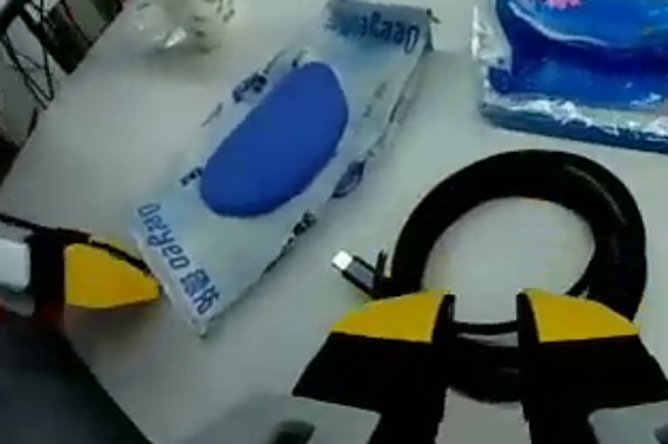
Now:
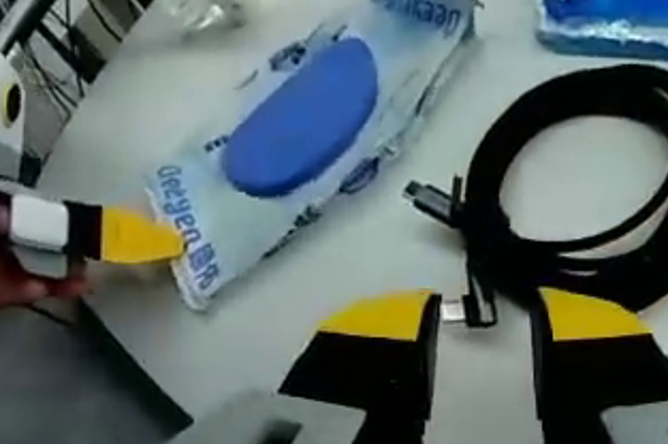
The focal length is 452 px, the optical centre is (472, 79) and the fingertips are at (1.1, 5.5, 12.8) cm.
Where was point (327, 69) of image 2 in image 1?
[291, 94]
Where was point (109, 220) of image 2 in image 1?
[73, 266]
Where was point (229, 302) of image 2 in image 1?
[203, 337]
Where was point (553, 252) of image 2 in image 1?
[469, 333]
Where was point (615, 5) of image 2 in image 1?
[561, 82]
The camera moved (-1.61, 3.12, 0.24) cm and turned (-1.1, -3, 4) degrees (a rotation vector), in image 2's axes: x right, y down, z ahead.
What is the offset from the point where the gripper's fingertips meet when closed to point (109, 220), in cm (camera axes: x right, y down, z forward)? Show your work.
Match in image 1: (73, 266)
Lens distortion: too large to triangulate
Estimated depth ≈ 15.3 cm
Right of the camera ≈ -17.1 cm
Down from the camera ≈ 6.7 cm
From the fingertips = (right, down, depth) - fingertips = (-17.1, 6.7, 15.3) - (1.1, 5.5, 12.8) = (-18.2, 1.2, 2.5) cm
Would closing now pinch that exact spot? no
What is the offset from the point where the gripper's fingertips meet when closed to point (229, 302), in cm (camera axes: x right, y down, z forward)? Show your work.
Match in image 1: (203, 337)
Lens distortion: too large to triangulate
Estimated depth ≈ 18.1 cm
Right of the camera ≈ -12.1 cm
Down from the camera ≈ 11.1 cm
From the fingertips = (right, down, depth) - fingertips = (-12.1, 11.1, 18.1) - (1.1, 5.5, 12.8) = (-13.2, 5.6, 5.3) cm
Would closing now pinch that exact spot? no
